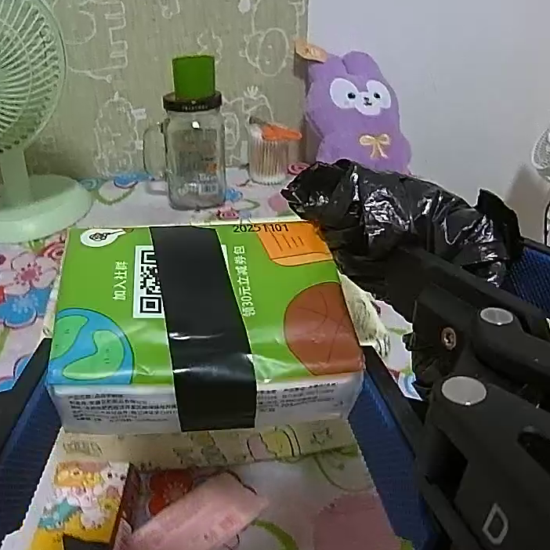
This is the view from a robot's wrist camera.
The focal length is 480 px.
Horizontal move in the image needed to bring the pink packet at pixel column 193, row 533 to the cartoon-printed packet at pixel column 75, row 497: left.
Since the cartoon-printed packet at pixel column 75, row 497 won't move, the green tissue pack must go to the left in the image to meet it.
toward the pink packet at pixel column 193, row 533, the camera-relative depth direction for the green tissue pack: farther
